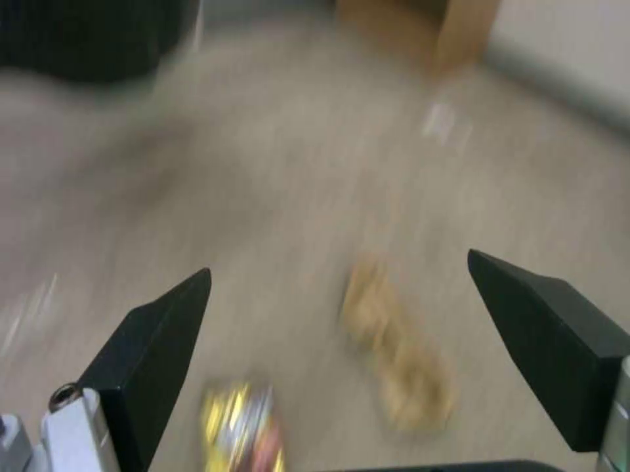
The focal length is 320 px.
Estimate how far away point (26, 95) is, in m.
0.583
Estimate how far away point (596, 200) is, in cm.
64.2
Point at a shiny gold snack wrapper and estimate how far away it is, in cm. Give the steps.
Position in the image: (241, 438)
Edge pixels: (200, 431), (278, 425)
Apparent span = √((278 − 200)² + (431 − 425)²) = 78 px
Actual span ≈ 7.7 cm
Distance from the camera = focal length × actual span / apparent span = 320 × 7.7 / 78 = 31.6 cm
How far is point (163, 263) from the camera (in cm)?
42.6
